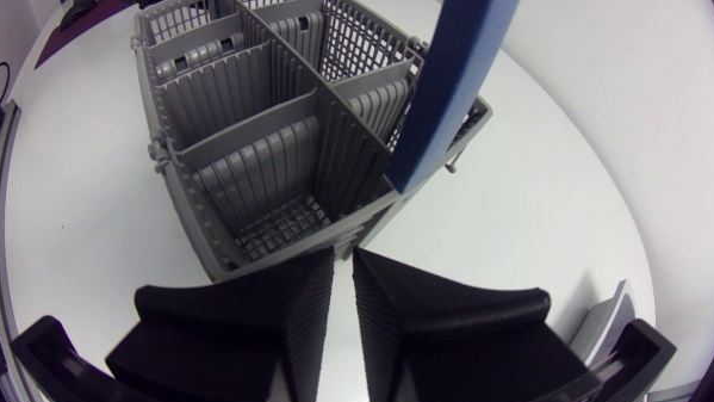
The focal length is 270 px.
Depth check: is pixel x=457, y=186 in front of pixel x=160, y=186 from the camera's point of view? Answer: No
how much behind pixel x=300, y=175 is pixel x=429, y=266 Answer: 3.9 centimeters
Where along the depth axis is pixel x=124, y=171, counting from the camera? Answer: 18.5 centimeters
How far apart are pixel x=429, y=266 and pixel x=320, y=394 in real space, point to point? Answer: 13.1 centimeters
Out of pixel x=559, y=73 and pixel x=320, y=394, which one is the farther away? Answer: Pixel x=559, y=73
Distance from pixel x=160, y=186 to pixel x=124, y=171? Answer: 5.1 centimeters
